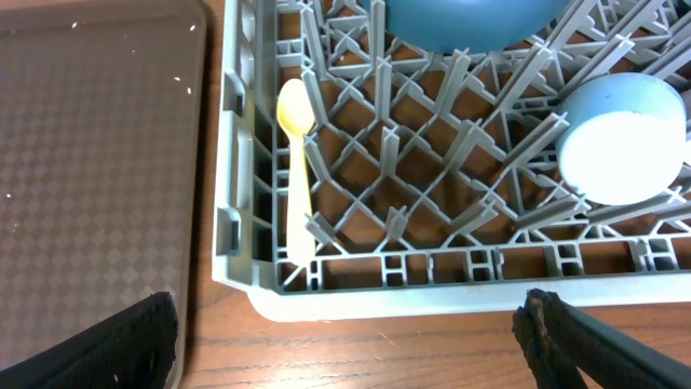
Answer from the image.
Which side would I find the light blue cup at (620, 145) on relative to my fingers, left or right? right
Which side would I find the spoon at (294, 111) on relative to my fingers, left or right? left
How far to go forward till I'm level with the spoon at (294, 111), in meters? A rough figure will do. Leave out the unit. 0.23
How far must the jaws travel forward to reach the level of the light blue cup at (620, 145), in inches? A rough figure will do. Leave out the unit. 5
